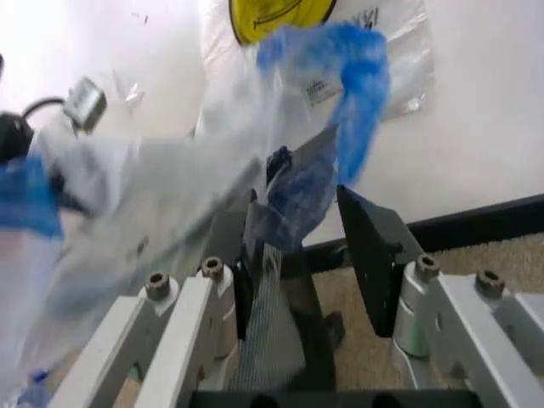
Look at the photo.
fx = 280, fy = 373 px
- Relative to the spot at (512, 121), how far back does the spot at (144, 128) sit? No need to be exact.
- 0.18m, approximately.
- how far apart the spot at (23, 82) and the spot at (493, 100)
No need to be exact.
- Best guess: 0.88m.
- Please tell me the depth of the spot at (493, 100) as seen from the camera. No need to be exact.
- It's about 0.38m away.
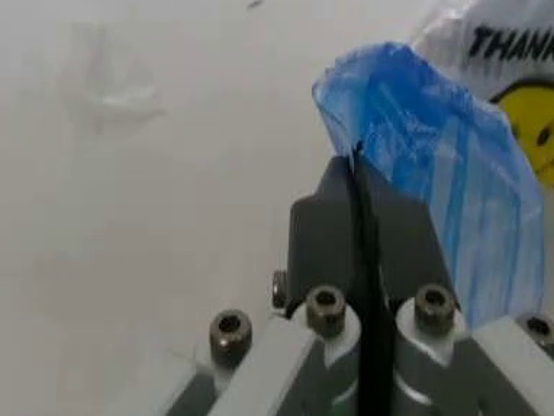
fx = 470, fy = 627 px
- Relative to the spot at (444, 389), how far back does the spot at (23, 94) sit? No need to be exact.
- 0.30m, approximately.
- how far apart the spot at (363, 337) and the spot at (498, 410)
No need to be exact.
- Best guess: 0.03m.
- Please tell me the depth of the spot at (47, 115) as seen from the camera. No need to be exact.
- It's about 0.39m away.
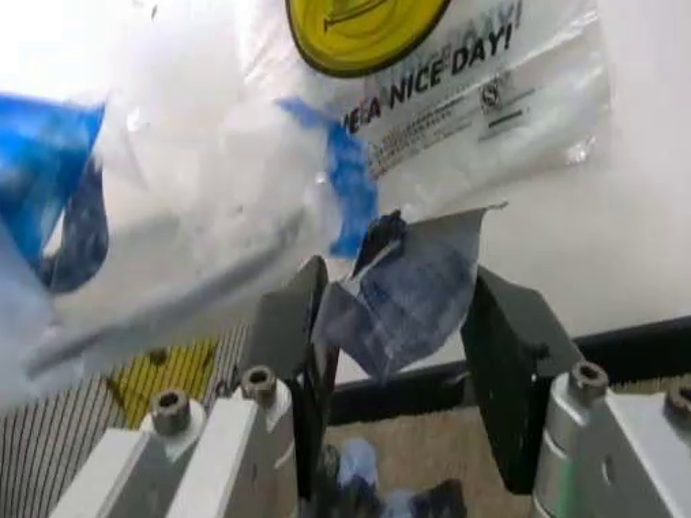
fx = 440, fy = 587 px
- how far apart the spot at (415, 34) and the spot at (672, 68)
No need to be exact.
- Best guess: 0.21m.
- Please tell me the depth of the spot at (415, 34) as seen from the camera. No need to be exact.
- It's about 0.40m away.
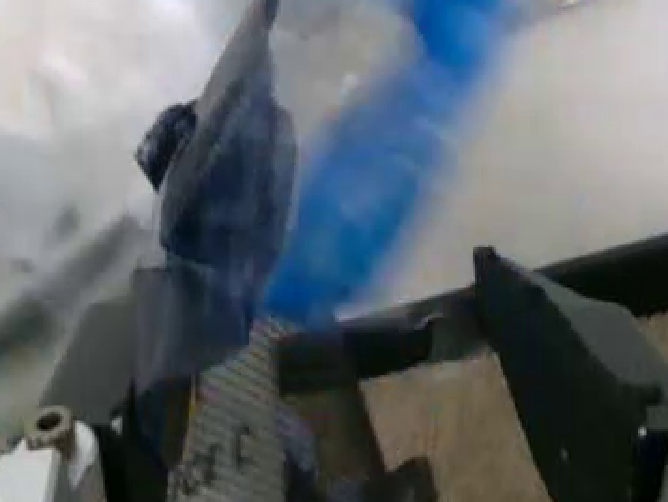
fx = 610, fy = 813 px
- how far apart the spot at (607, 203) and the spot at (378, 326)
No need to be exact.
- Best guess: 0.20m.
- Please tell me the depth of the spot at (378, 326) as seen from the camera. No need to be exact.
- It's about 0.56m away.
